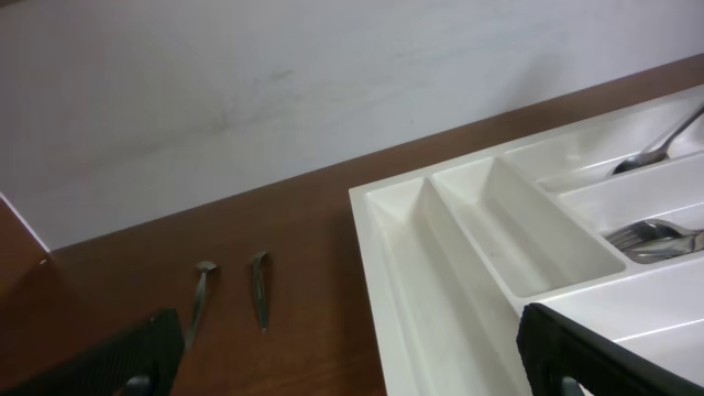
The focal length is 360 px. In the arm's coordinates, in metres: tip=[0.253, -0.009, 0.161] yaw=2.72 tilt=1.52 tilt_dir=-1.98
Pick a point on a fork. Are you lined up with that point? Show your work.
Fork: pixel (649, 230)
Where the gripper would land if it went straight down: below the image
Error right in the image ≈ 0.217 m
Error up in the image ≈ 0.182 m
Image right, in the arm's axes = (cos(yaw), sin(yaw)) = (cos(2.72), sin(2.72)) = (-0.912, 0.409)
Image up, in the arm's axes = (-sin(yaw), cos(yaw)) = (-0.409, -0.912)
Move = error right · image right + error up · image up = 0.217 · (-0.912, 0.409) + 0.182 · (-0.409, -0.912) = (-0.272, -0.077) m
New position = tip + move = (0.253, -0.009) + (-0.272, -0.077) = (-0.019, -0.086) m
Distance to move = √((-0.272)² + (-0.077)²) = 0.283 m
Lined up (within 0.02 m)? 0.283 ≥ 0.02, so no
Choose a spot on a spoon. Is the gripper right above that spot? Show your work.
Spoon: pixel (206, 265)
Where the gripper would land if it went straight down: below the image
Error right in the image ≈ -0.239 m
Error up in the image ≈ 0.286 m
Image right, in the arm's axes = (cos(yaw), sin(yaw)) = (cos(2.72), sin(2.72)) = (-0.912, 0.409)
Image up, in the arm's axes = (-sin(yaw), cos(yaw)) = (-0.409, -0.912)
Move = error right · image right + error up · image up = -0.239 · (-0.912, 0.409) + 0.286 · (-0.409, -0.912) = (0.101, -0.359) m
New position = tip + move = (0.253, -0.009) + (0.101, -0.359) = (0.354, -0.368) m
Distance to move = √(0.101² + (-0.359)²) = 0.373 m
Lined up (within 0.02 m)? 0.373 ≥ 0.02, so no
